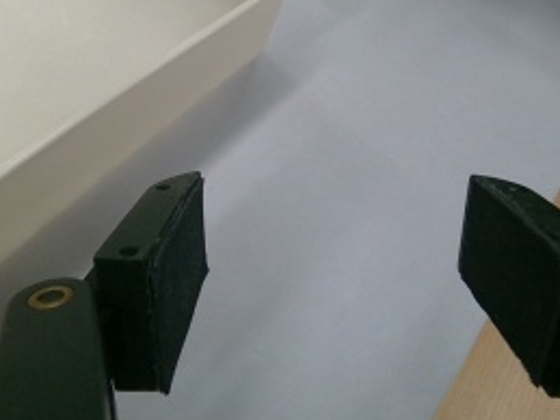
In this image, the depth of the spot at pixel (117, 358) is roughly 8 cm.
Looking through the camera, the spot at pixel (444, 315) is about 18 cm away.
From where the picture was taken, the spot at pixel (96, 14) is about 21 cm away.
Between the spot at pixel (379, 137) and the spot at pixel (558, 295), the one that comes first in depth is the spot at pixel (558, 295).
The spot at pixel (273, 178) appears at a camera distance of 19 cm.
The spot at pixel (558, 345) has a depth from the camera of 7 cm.
